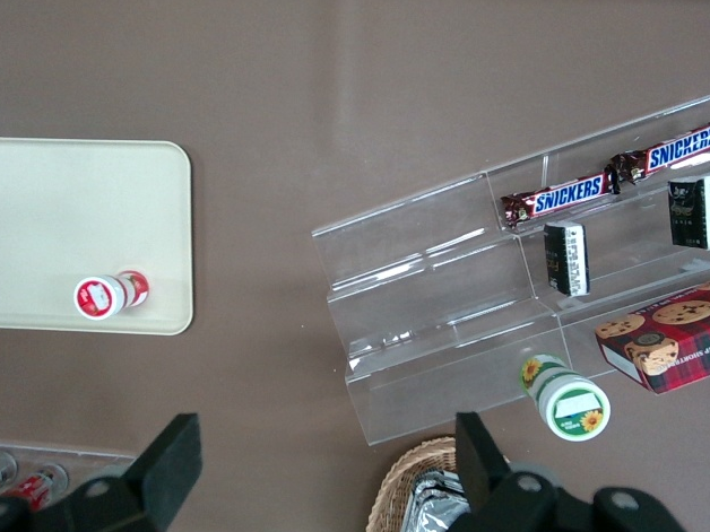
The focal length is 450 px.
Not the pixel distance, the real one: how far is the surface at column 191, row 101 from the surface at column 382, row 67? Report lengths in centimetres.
Just about 25.0 centimetres.

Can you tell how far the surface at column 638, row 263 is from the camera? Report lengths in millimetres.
About 564 millimetres from the camera.

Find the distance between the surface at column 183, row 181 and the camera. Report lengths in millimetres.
It's about 597 millimetres away.

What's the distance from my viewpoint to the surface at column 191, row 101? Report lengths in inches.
23.0 inches from the camera.

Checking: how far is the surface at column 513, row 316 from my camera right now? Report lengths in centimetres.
Somewhere near 57.6 centimetres.

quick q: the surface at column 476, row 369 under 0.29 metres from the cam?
No.

